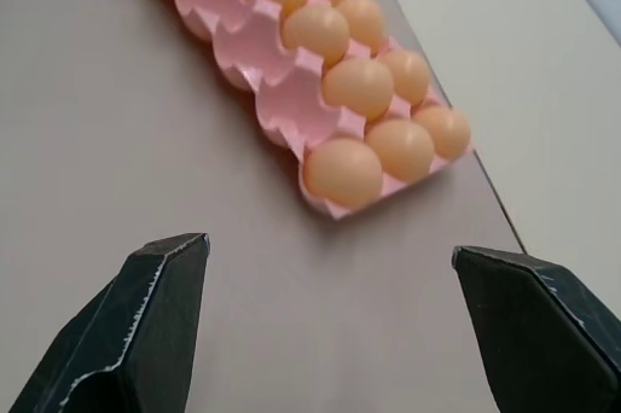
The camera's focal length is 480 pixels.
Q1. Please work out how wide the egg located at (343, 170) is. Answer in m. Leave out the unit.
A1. 0.040

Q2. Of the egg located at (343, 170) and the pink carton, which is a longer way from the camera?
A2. pink carton

